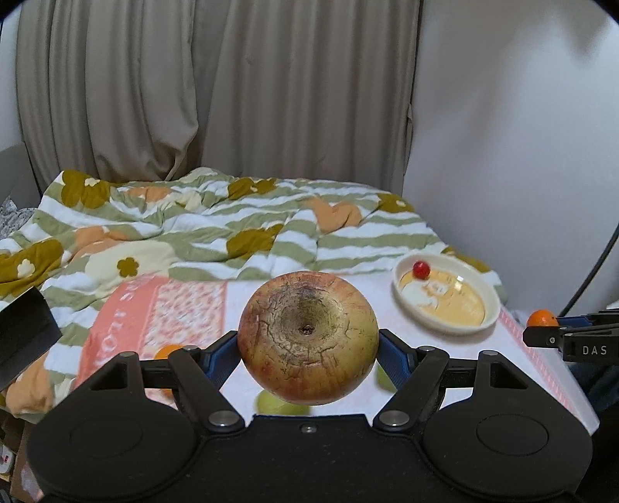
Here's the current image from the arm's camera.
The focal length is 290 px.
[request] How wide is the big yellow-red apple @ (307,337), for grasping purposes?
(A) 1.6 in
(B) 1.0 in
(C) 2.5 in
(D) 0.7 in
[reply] C
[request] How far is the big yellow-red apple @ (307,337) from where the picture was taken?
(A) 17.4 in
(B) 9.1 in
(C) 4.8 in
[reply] C
